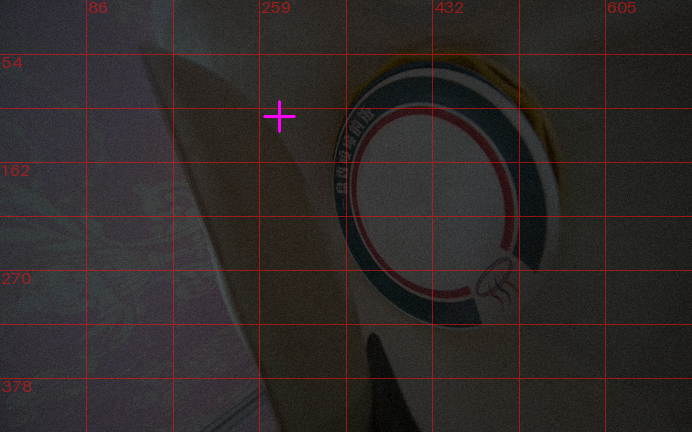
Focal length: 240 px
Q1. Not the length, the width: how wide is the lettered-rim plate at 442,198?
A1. roughly 17.3cm

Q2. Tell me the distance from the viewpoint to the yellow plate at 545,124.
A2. The depth is 13.8cm.

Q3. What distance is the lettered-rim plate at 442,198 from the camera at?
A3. Maybe 17.7cm.

